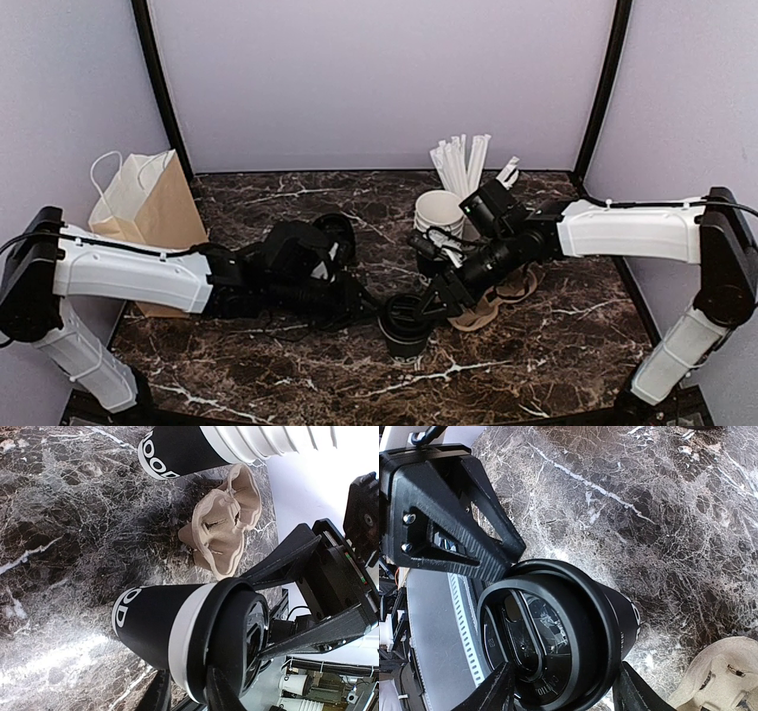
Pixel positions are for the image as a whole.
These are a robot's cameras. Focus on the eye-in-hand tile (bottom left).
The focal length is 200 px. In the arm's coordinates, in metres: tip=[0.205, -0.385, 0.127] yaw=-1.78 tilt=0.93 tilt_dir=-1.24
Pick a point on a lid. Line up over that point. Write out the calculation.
Lid: pixel (234, 634)
Going straight down, the gripper lands at: (184, 675)
Gap right in the image ~ 0.019 m
Gap up in the image ~ 0.020 m
Image right, in the arm's axes = (cos(yaw), sin(yaw)) = (cos(-1.78), sin(-1.78)) = (-0.208, -0.978)
Image up, in the arm's axes = (-sin(yaw), cos(yaw)) = (0.978, -0.208)
Move = gap right * image right + gap up * image up = 0.019 * (-0.208, -0.978) + 0.020 * (0.978, -0.208) = (0.016, -0.023) m
New position = tip + move = (0.205, -0.385) + (0.016, -0.023) = (0.221, -0.408) m
Length of the move = sqrt(0.016**2 + (-0.023)**2) = 0.028 m
Lined up already (within 0.02 m)? 0.028 >= 0.02, so no
